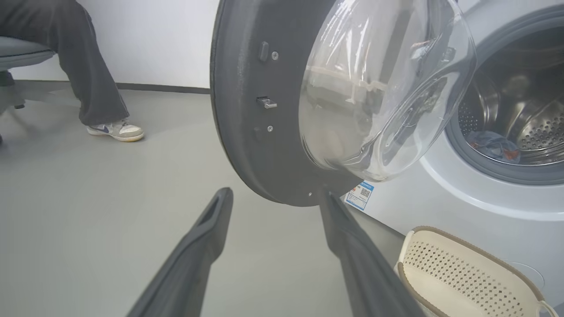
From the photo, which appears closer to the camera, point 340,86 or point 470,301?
point 340,86

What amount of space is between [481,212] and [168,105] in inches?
57.20

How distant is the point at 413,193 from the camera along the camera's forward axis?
0.563 meters

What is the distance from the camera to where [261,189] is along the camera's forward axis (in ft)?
0.900

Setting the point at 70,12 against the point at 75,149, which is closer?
the point at 70,12

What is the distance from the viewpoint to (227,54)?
18.4 centimetres

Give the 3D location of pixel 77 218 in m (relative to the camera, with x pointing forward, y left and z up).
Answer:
(0.572, 0.563, -0.178)

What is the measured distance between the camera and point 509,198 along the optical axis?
0.446m

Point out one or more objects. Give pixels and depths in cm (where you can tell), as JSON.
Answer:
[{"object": "chair", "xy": [17, 53]}, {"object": "dark skirting", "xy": [158, 88], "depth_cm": 140.9}]

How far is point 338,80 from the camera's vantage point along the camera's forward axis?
0.215 metres

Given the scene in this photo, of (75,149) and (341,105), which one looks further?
(75,149)

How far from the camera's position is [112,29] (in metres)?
1.195

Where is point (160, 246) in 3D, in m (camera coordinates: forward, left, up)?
(0.537, 0.305, -0.234)

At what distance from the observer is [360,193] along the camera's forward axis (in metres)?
0.669

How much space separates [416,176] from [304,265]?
359mm

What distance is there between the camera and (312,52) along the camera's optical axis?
0.674 feet

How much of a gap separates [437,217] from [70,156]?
1.236 m

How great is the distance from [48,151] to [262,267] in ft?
3.142
